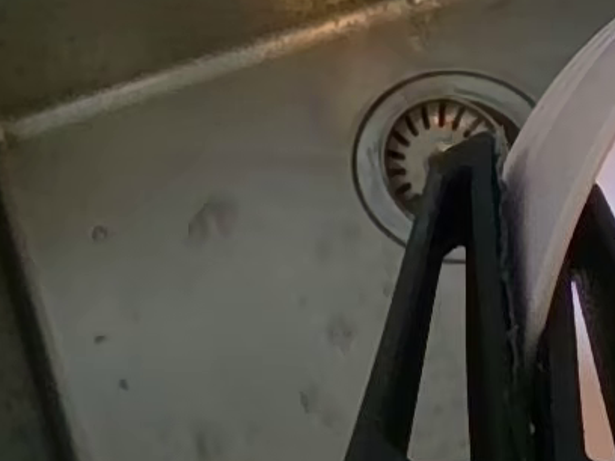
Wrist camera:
Check whether the distance from the camera to the point at x=119, y=372 exceeds 35 cm.
a) Yes
b) No
Answer: a
Check whether the distance from the camera to the point at x=156, y=97 exceeds 30 cm.
a) No
b) Yes
Answer: b
Check whether the distance from the camera to the point at x=213, y=326 exceeds 80 cm.
a) Yes
b) No
Answer: b
Check whether the distance from the camera to the point at x=121, y=76 exceeds 31 cm.
a) No
b) Yes
Answer: b
Check whether the distance from the camera to the point at x=119, y=348 exceeds 70 cm.
a) Yes
b) No
Answer: b
Check whether the distance from the camera to the point at x=235, y=190 exceeds 70 cm.
a) No
b) Yes
Answer: a
